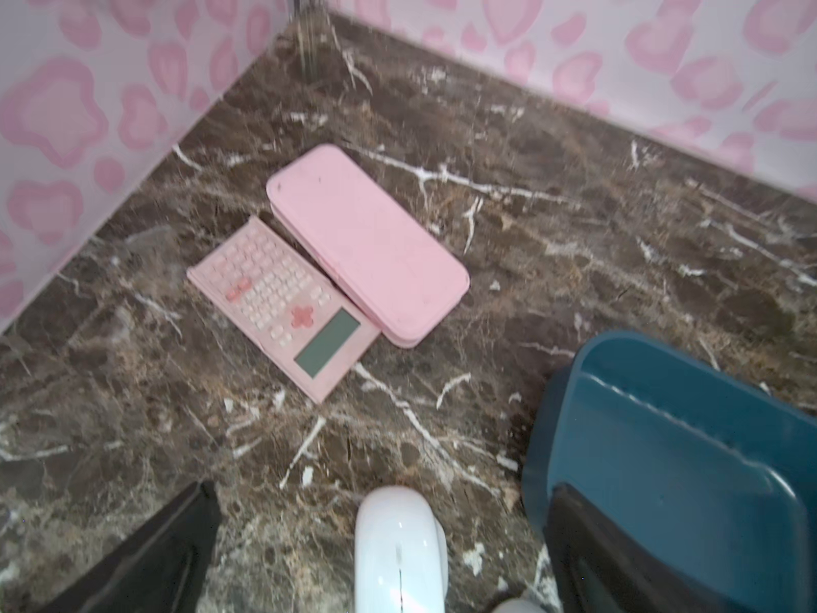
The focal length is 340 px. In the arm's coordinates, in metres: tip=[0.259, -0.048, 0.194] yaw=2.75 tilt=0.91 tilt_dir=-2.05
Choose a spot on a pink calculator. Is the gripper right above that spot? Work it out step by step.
Pink calculator: pixel (281, 308)
Spot straight below the gripper: (354, 485)
Offset right in the image: about -0.067 m
Offset up in the image: about 0.128 m
Image right, in the arm's axes = (cos(yaw), sin(yaw)) = (cos(2.75), sin(2.75)) = (-0.924, 0.382)
Image up, in the arm's axes = (-sin(yaw), cos(yaw)) = (-0.382, -0.924)
Move = offset right * image right + offset up * image up = -0.067 * (-0.924, 0.382) + 0.128 * (-0.382, -0.924) = (0.013, -0.144) m
New position = tip + move = (0.259, -0.048) + (0.013, -0.144) = (0.272, -0.192) m
Distance to move = sqrt(0.013^2 + (-0.144)^2) = 0.145 m
Lined up (within 0.02 m)? 0.145 >= 0.02, so no
